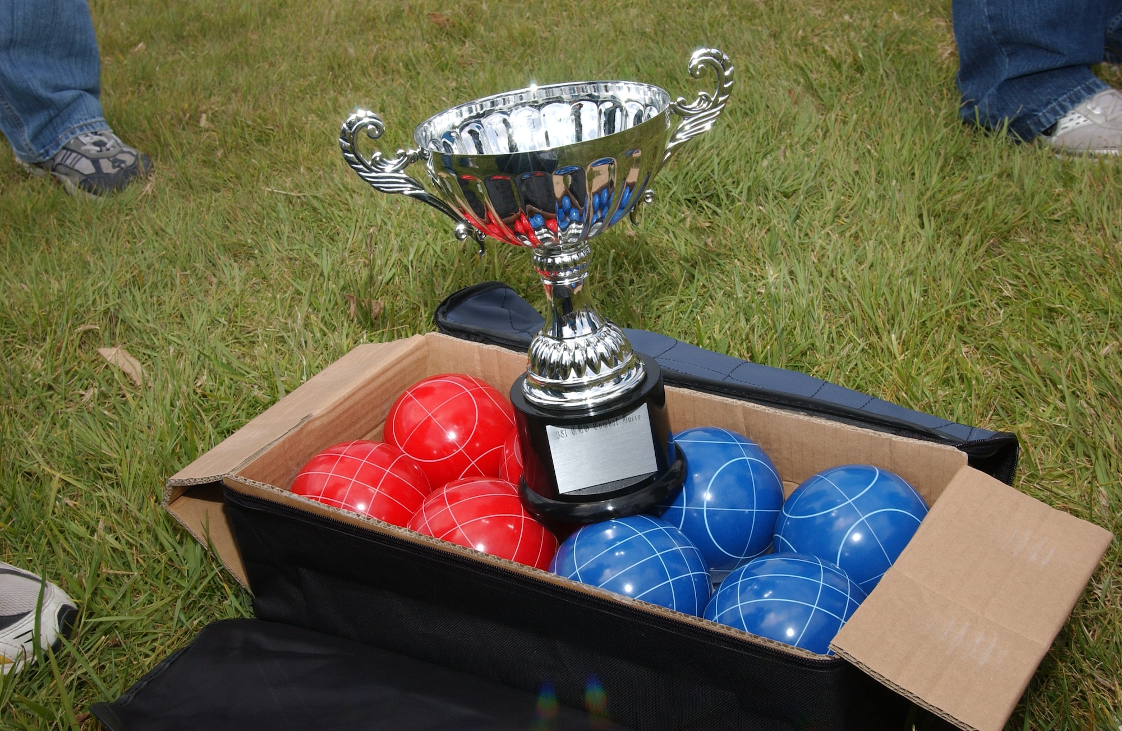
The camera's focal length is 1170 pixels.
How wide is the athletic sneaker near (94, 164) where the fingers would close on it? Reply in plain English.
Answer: I'd say 0.090 meters.
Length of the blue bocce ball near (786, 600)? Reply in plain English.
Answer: around 0.099 meters
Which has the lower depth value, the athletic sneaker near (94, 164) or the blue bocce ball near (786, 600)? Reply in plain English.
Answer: The blue bocce ball is nearer the lens.
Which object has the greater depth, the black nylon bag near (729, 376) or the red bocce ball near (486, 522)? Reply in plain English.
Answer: The black nylon bag is farther.
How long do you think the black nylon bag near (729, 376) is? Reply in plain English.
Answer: 0.516 meters, roughly.
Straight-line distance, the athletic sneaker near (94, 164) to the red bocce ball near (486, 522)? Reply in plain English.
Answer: The distance is about 1.094 meters.
